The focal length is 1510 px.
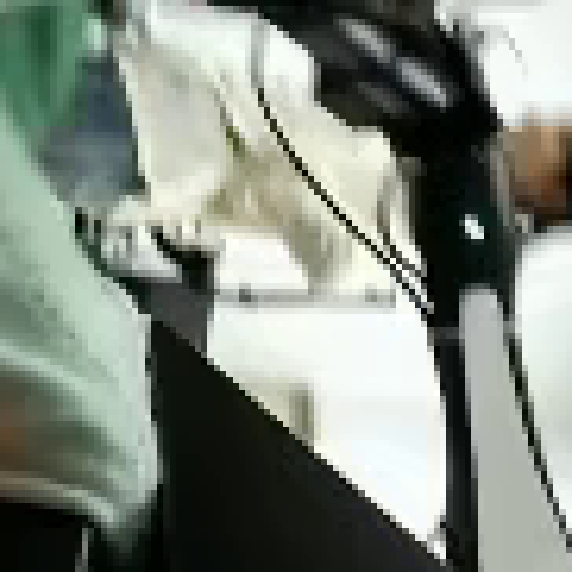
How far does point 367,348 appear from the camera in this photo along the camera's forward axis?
16.619 ft

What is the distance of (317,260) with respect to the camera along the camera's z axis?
6.716 ft

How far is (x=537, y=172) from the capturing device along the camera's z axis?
2.258 meters

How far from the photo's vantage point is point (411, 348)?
509.5 centimetres

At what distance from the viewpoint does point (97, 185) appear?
6.941 ft

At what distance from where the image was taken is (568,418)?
5384 mm

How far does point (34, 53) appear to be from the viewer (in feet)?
2.979

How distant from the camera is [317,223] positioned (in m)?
2.060
